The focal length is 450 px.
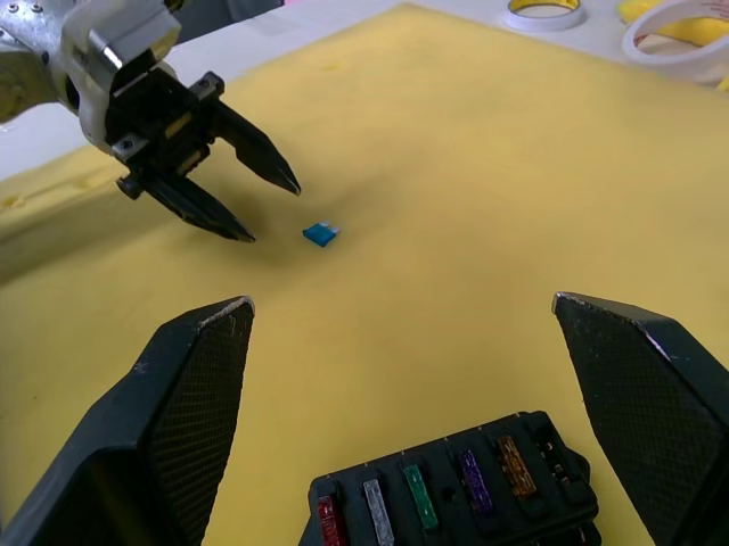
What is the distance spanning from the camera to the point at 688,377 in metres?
0.063

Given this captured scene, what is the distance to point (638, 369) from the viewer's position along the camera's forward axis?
2.86 inches

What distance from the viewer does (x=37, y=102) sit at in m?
0.269

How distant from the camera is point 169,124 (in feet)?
0.814

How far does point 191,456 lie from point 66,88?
26.6 centimetres

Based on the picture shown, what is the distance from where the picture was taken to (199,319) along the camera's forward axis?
79 millimetres

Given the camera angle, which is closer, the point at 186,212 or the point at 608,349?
the point at 608,349

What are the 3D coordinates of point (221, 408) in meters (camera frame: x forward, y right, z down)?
(0.081, -0.026, 0.026)

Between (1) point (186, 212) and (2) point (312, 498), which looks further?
(1) point (186, 212)

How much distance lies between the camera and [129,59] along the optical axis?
19.4cm

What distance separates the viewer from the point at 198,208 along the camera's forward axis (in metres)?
0.248

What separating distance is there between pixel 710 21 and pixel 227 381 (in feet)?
1.898

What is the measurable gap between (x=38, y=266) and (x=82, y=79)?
6.15 inches

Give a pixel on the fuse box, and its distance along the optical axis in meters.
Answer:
[456, 502], 0.144 meters

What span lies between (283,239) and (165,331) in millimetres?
218

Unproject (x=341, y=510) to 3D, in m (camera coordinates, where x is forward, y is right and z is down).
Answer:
(0.149, -0.008, 0.082)

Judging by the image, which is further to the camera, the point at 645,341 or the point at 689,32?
the point at 689,32

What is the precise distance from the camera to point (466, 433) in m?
0.163
